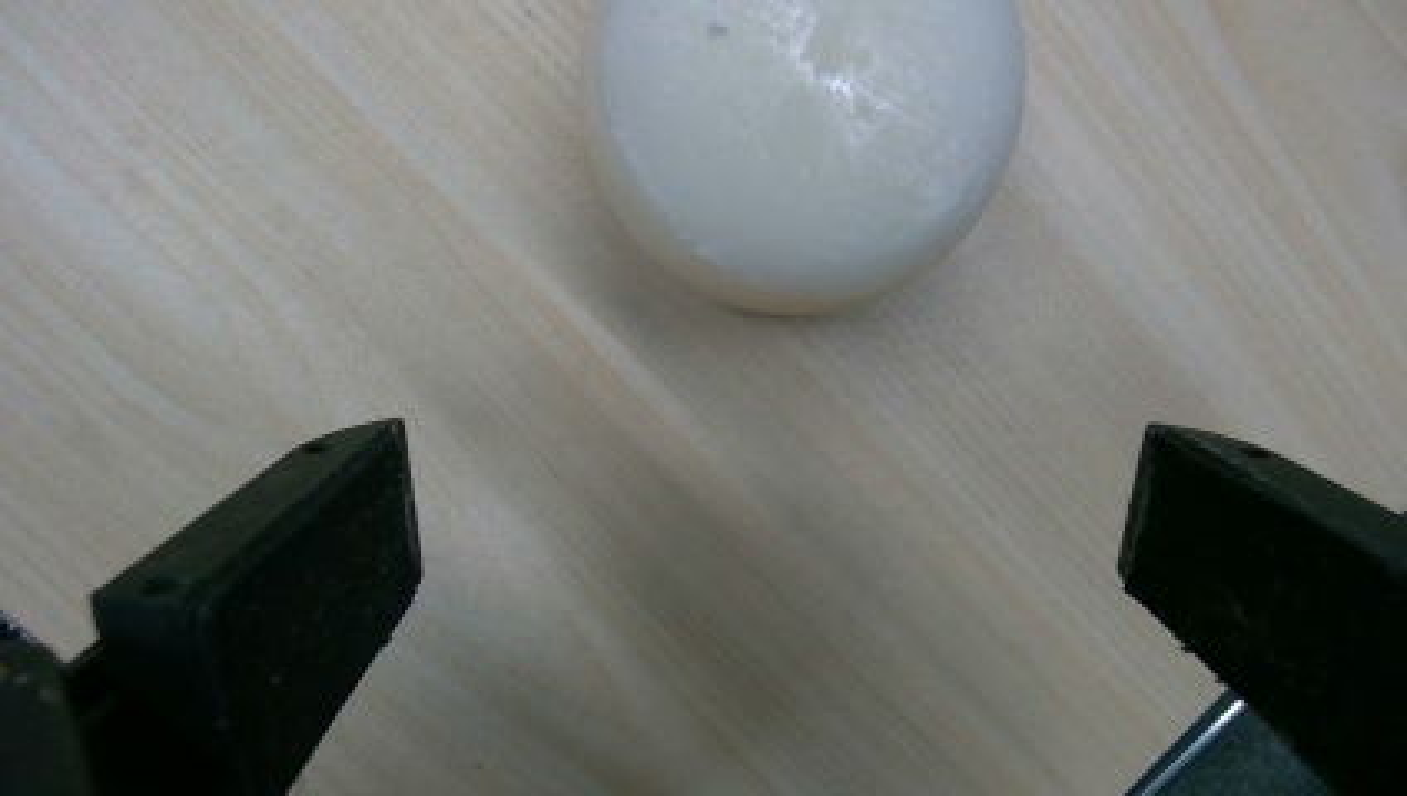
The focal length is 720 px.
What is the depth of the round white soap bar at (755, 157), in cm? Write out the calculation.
Real span: about 5.9 cm
Opposite edges: (592, 157), (1007, 157)
Span in the image = 1007 - 592 = 415 px
Distance = focal length * real span / span in the image = 720 * 5.9 / 415 = 10.2 cm
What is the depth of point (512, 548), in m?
0.138
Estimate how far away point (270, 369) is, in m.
0.131
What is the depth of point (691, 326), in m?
0.137
